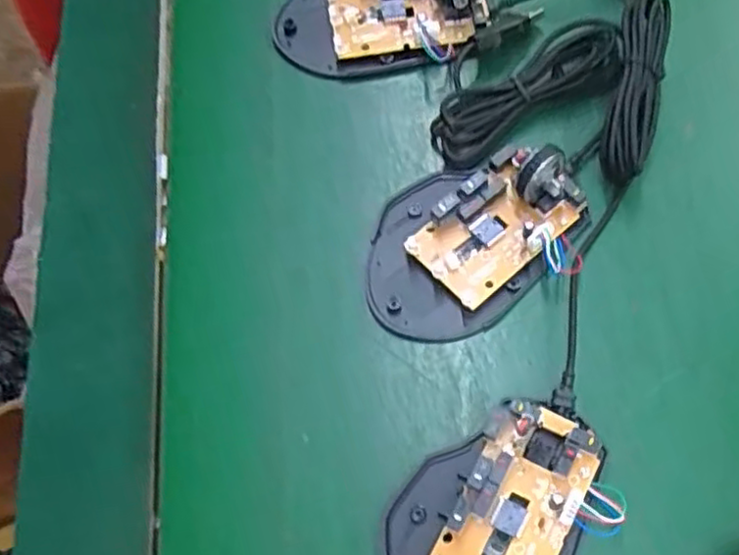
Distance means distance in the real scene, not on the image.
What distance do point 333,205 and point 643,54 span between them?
159 millimetres

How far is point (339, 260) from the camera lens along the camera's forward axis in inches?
12.95

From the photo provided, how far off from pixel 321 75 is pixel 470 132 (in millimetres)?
86

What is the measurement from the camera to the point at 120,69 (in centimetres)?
36.3

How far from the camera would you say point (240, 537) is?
0.932ft

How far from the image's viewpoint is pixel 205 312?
33.8 cm

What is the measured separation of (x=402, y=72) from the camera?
0.373 metres

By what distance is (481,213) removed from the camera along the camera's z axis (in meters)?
0.320

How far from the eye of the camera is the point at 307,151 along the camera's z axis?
0.358 m

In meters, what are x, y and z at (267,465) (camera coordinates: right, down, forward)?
(-0.042, 0.079, 0.296)

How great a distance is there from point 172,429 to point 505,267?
159 mm

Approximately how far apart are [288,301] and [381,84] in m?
0.123

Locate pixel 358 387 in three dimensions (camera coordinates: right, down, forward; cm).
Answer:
(-0.4, 4.8, 30.2)

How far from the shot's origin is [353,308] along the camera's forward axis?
0.320 metres

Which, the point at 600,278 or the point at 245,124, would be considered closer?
the point at 600,278

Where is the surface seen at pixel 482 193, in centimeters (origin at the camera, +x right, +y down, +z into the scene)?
(5.2, -3.7, 32.2)

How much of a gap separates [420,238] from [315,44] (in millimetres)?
124

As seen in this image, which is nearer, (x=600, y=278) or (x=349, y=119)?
(x=600, y=278)

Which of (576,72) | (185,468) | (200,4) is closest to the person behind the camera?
(185,468)

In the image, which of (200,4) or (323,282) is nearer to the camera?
(323,282)

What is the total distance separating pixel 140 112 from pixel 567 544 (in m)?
0.275

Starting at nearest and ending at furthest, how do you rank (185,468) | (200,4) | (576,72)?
(185,468) < (576,72) < (200,4)

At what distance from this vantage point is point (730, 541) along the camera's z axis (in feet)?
0.843
